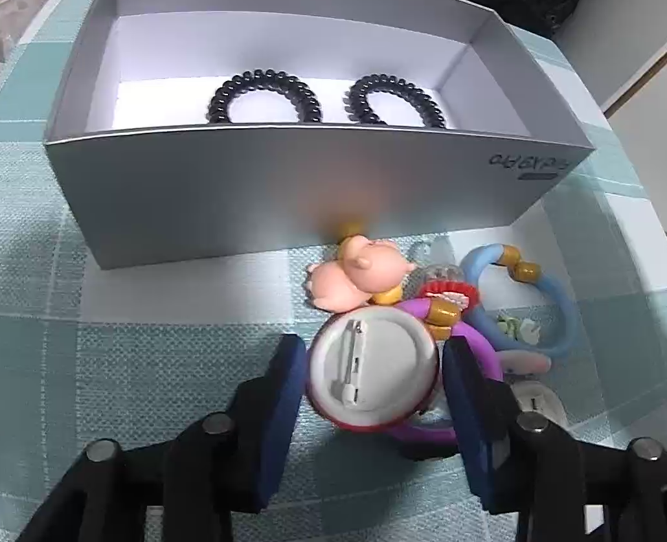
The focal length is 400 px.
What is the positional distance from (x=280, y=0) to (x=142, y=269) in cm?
12.0

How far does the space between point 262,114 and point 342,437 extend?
5.26 inches

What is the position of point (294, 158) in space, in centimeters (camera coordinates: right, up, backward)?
(-1.0, 2.8, -9.6)

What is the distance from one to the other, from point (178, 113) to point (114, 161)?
0.09 meters

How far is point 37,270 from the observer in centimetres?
11.2

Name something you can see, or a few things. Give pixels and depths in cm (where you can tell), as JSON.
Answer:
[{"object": "grey open box", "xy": [269, 191], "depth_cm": 10.7}, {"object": "table", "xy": [17, 327]}, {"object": "purple ring", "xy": [488, 351]}, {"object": "blue ring", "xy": [557, 308]}, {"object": "white round pin badge", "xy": [373, 370], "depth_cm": 11.4}, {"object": "pink pig charm", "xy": [366, 272], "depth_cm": 12.8}]

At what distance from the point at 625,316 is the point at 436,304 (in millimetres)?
140

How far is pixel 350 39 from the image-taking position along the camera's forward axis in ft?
0.55

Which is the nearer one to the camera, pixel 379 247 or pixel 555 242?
pixel 379 247

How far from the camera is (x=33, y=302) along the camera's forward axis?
0.11m

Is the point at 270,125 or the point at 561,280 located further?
the point at 561,280

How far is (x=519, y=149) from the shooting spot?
0.12m

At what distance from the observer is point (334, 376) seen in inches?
4.49

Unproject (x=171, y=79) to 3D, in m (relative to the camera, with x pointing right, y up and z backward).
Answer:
(-0.077, 0.087, -0.159)

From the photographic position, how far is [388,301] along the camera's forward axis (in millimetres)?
138

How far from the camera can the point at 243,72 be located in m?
0.17

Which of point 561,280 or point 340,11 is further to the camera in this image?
point 561,280

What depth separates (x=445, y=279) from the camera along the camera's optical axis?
5.55 inches
